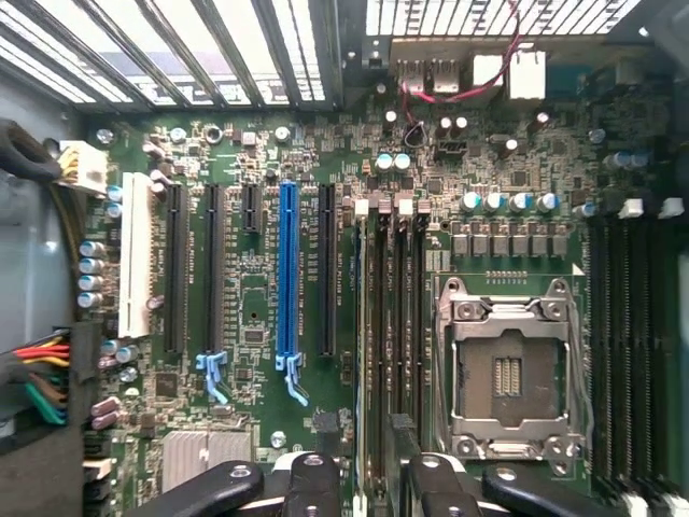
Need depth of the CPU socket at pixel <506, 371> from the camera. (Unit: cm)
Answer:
approximately 22.4 centimeters
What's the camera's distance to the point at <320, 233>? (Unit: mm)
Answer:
approximately 226 millimeters
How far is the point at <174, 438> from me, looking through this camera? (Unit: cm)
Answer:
approximately 22.1 centimeters
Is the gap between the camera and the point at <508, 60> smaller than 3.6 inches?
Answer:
no
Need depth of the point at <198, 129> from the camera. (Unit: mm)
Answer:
approximately 238 millimeters
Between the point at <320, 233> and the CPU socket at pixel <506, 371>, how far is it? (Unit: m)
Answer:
approximately 0.123 meters
